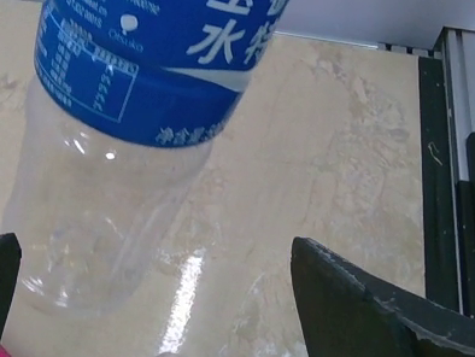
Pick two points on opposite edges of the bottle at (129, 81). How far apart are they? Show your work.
Real size ≈ 6.0 cm
Edge pixels: (35, 59), (235, 106)
Apparent size = √((235 - 35)² + (106 - 59)²) = 205 px
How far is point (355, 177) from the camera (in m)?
0.540
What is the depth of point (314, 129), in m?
0.583
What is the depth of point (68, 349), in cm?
44.2
